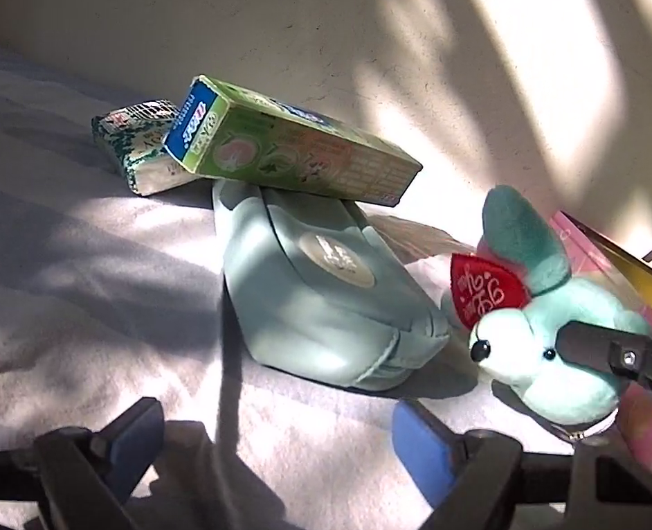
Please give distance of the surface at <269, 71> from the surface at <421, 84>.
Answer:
Roughly 0.135 m.
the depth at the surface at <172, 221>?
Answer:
Roughly 0.269 m.
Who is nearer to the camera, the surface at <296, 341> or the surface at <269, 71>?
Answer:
The surface at <296, 341>.
